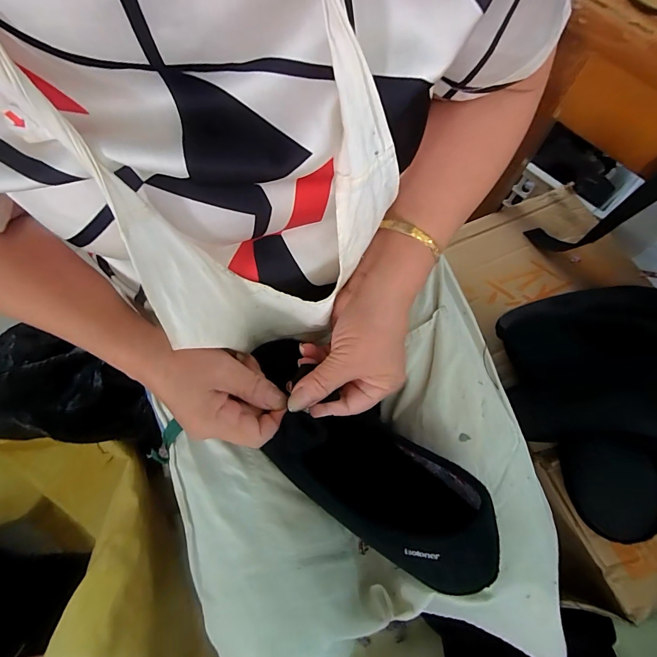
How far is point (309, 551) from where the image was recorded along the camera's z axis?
309mm

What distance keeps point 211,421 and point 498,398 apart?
0.265 meters

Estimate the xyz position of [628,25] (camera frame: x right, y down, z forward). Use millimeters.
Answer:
(278, -280, 341)

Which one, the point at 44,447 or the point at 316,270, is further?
the point at 44,447

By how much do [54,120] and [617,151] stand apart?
21.18 inches

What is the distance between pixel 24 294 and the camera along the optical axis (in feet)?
0.920

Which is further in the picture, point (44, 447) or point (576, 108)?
point (44, 447)

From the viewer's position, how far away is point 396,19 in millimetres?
153

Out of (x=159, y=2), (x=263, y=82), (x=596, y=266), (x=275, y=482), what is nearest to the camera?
(x=159, y=2)

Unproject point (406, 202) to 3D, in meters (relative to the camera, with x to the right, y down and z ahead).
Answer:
(0.058, -0.095, 0.276)

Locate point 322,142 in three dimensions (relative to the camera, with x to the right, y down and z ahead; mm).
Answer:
(-3, -89, 176)

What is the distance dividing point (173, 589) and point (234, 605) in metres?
0.405

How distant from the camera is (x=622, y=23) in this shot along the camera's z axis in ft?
1.129

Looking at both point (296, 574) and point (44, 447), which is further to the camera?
point (44, 447)

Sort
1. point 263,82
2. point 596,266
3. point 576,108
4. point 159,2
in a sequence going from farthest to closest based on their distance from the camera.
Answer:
1. point 596,266
2. point 576,108
3. point 263,82
4. point 159,2

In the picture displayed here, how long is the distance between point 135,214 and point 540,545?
38.5 cm

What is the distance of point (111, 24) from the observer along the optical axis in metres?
0.131

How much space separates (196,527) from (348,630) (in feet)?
0.507

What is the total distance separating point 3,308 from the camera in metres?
0.285

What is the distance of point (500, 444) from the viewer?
0.327 m

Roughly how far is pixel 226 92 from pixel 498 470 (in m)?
0.335

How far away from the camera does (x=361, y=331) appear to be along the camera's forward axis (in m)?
0.270

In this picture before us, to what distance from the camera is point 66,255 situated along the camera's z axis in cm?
30.5
